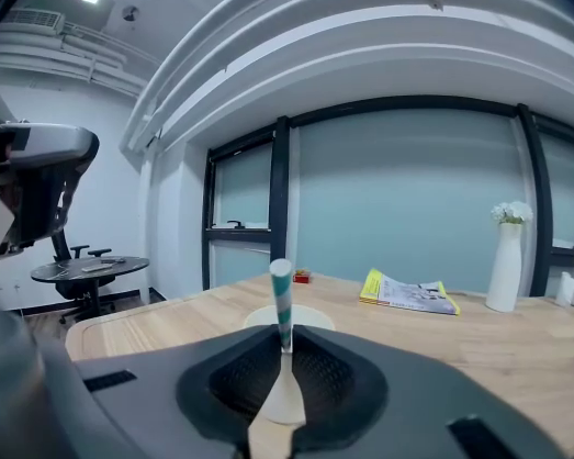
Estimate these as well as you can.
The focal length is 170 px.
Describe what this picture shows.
A gripper holds a white and green striped stick-like object over a wooden table with a white plate, a yellow-edged magazine and a white vase of flowers, in a white room with large frosted windows.

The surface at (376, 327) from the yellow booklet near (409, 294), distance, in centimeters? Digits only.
20.3

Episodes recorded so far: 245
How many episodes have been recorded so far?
245 episodes

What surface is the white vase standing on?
It is standing on a light wooden tabletop.

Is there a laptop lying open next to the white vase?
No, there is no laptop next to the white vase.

